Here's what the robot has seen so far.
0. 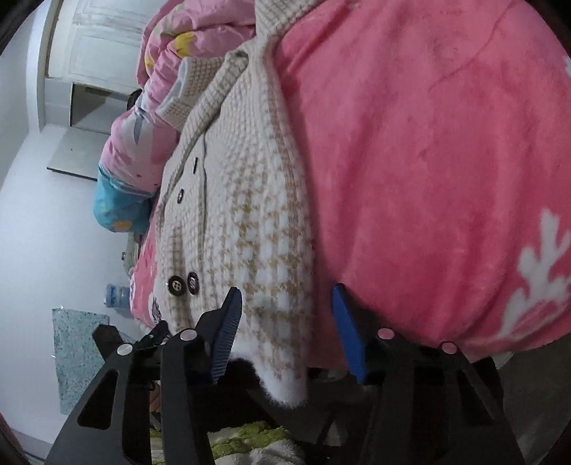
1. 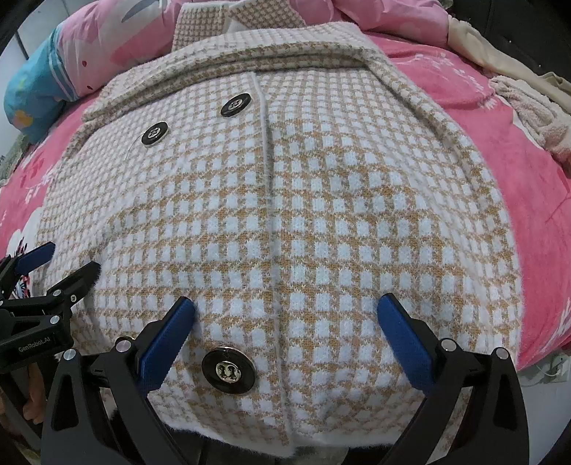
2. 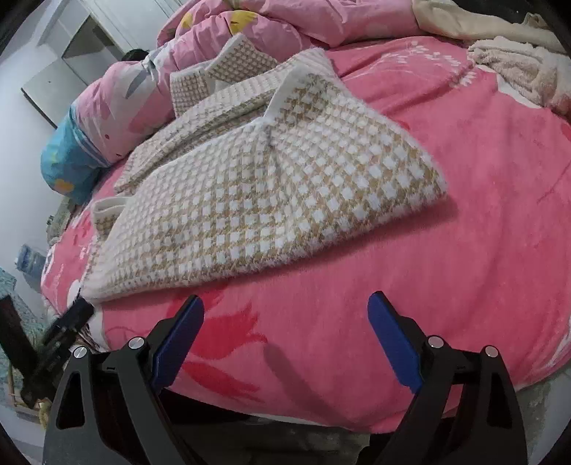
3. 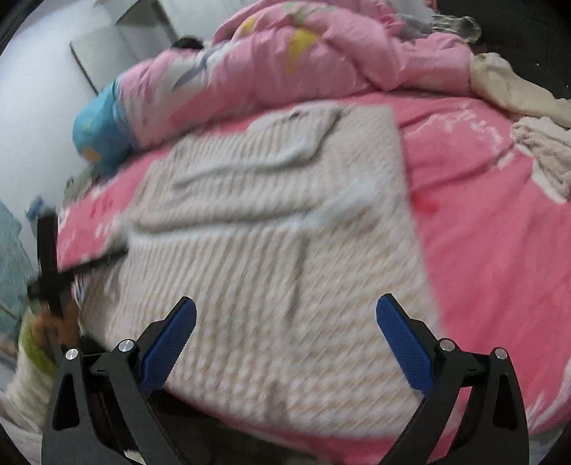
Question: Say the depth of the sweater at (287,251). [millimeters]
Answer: ~198 millimetres

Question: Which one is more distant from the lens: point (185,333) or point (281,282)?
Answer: point (281,282)

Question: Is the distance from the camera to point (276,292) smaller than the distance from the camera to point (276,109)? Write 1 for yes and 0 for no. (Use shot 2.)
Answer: 1

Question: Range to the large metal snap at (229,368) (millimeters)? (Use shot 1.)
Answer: ~95 millimetres

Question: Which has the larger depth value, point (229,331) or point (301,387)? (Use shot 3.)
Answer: point (229,331)

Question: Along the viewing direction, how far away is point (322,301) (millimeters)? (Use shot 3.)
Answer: ~161 millimetres

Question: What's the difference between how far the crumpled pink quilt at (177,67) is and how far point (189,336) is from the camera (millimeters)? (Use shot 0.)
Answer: ~337 millimetres

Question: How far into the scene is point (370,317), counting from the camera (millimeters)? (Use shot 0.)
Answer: ~83 millimetres

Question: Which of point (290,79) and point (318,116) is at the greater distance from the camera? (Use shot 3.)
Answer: point (290,79)

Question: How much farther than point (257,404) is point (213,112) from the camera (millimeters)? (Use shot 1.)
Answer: ~74 millimetres

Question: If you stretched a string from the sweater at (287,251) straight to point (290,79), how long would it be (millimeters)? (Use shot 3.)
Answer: ~436 millimetres

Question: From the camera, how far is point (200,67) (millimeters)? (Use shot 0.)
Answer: ~367 millimetres

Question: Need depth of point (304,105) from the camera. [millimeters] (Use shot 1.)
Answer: ~159 millimetres

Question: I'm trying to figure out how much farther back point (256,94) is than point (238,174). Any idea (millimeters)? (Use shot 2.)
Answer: ~82 millimetres

